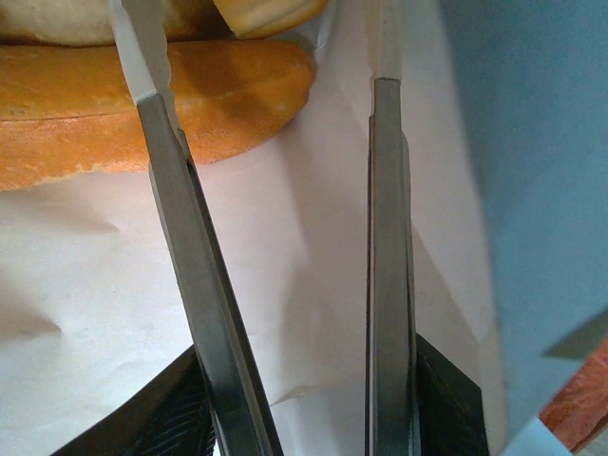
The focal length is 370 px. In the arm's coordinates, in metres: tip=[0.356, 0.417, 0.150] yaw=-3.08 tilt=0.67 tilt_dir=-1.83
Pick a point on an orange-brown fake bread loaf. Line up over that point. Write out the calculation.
Orange-brown fake bread loaf: at (86, 105)
Where the gripper would land: (258, 311)
Gap right in the image ≈ -0.071 m
Gap up in the image ≈ 0.082 m
Image right, in the arm's axes = (cos(yaw), sin(yaw)) = (cos(-3.08), sin(-3.08)) = (-0.998, -0.062)
Image up, in the arm's axes = (-sin(yaw), cos(yaw)) = (0.062, -0.998)
Move = gap right × image right + gap up × image up = -0.071 × (-0.998, -0.062) + 0.082 × (0.062, -0.998) = (0.076, -0.077) m
Goal = tip + move = (0.356, 0.417) + (0.076, -0.077) = (0.432, 0.340) m
Distance to move = √(0.076² + (-0.077)²) = 0.108 m
Lined up before moving (within 0.02 m)? 0.108 ≥ 0.02, so no
